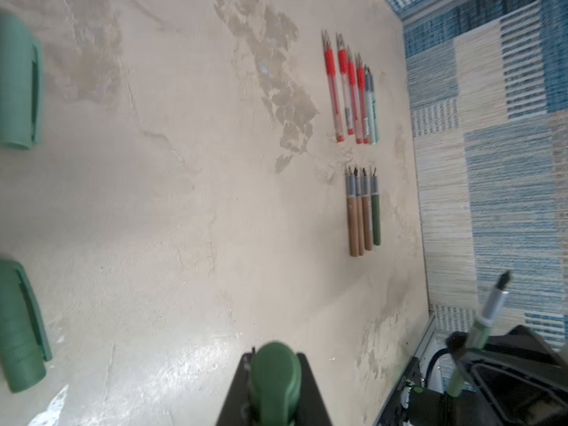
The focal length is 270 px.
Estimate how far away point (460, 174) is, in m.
0.662
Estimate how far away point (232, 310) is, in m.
0.223
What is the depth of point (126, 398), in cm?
16.2
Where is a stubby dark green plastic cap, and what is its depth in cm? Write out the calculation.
Position in the image: (275, 385)
Edges: (250, 400), (298, 403)
Span in the image = √((298 - 250)² + (403 - 400)²) = 48 px
True span ≈ 1.2 cm
Distance = focal length · true span / span in the image = 270 · 1.2 / 48 = 6.8 cm
